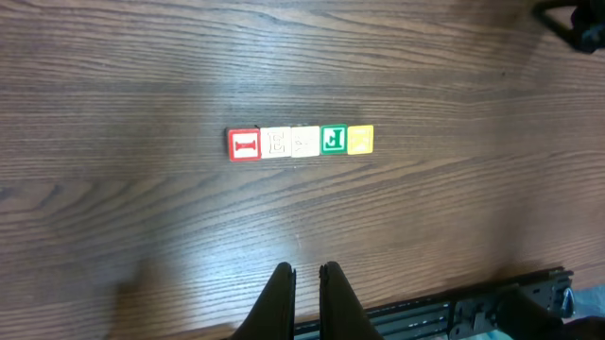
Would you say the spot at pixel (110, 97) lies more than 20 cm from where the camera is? yes
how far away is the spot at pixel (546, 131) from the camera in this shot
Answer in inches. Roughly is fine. approximately 17 in
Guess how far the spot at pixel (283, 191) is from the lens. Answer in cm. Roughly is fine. approximately 35 cm
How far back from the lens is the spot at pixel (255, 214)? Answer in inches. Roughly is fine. approximately 13 in
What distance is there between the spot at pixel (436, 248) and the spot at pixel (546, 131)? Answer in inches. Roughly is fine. approximately 9 in
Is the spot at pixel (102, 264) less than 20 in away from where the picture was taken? yes
